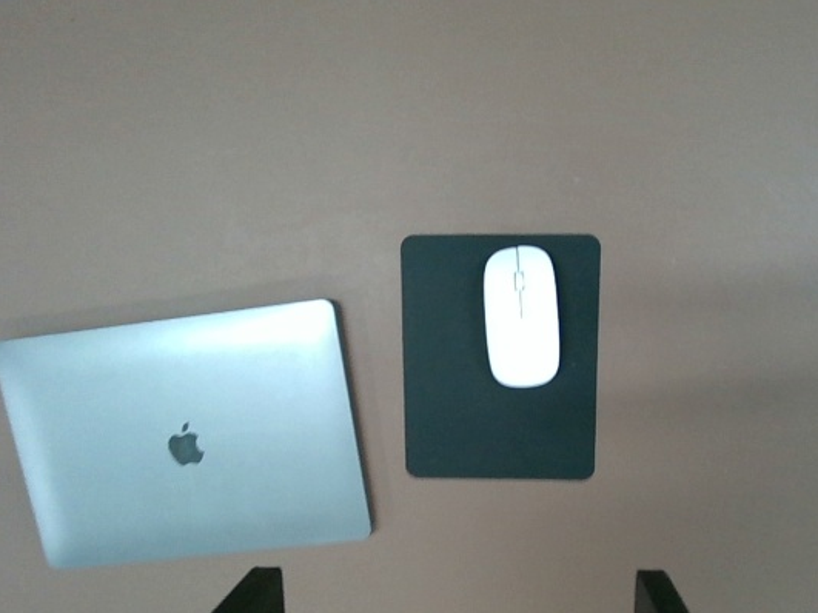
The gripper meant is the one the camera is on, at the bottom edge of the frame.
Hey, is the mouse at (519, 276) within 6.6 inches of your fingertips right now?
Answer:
no
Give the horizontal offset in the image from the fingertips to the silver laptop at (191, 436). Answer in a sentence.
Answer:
The lateral move that lines the hand up with the silver laptop at (191, 436) is 10.1 inches to the left.
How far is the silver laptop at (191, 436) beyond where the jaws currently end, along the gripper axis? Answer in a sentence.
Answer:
Only counting the approach direction, the silver laptop at (191, 436) is forward of the fingertip plane by 13.8 inches.
